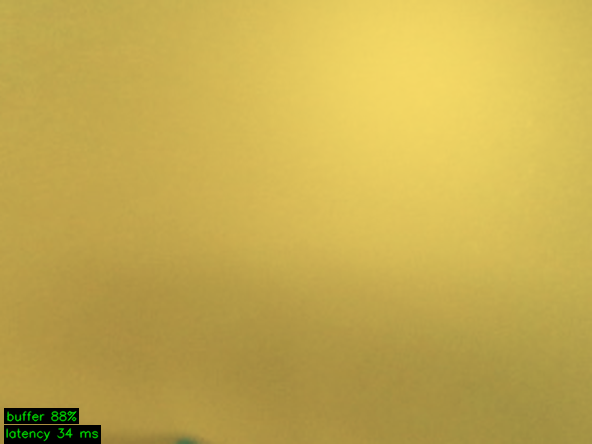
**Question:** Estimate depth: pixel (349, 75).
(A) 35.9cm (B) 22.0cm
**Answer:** B

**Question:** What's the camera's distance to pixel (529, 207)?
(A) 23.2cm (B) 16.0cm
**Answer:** A

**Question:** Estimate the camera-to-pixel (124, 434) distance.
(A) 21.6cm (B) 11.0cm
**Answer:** A

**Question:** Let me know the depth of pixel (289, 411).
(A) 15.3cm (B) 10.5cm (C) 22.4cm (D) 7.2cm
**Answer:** C

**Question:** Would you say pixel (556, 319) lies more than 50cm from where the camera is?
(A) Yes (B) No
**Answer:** B

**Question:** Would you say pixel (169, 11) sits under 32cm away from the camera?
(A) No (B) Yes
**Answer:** B

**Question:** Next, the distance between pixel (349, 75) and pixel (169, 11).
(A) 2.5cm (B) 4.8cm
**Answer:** B

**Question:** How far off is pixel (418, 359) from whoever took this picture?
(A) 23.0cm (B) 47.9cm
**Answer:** A

